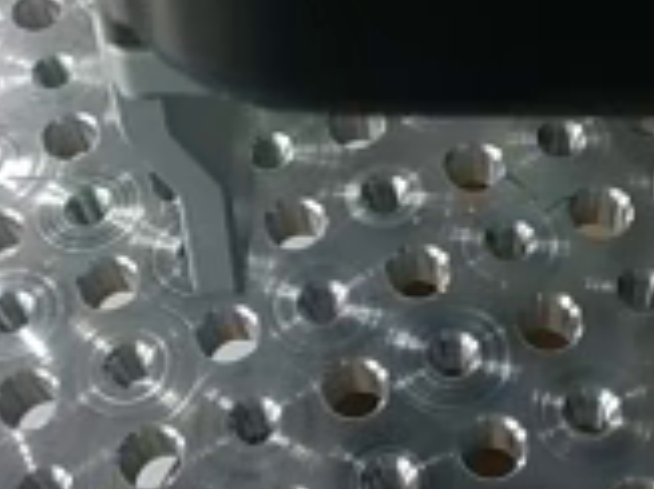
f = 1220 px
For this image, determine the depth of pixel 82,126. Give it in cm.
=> Somewhere near 19.5 centimeters.
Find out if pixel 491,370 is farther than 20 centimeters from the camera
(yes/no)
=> no
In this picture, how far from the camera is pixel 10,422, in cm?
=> Pixel 10,422 sits about 16.9 centimeters away.
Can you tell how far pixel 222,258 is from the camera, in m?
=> It's 0.159 meters away.
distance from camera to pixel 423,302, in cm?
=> Close to 17.2 centimeters.
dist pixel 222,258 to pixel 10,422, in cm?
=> It comes to 3.8 centimeters.
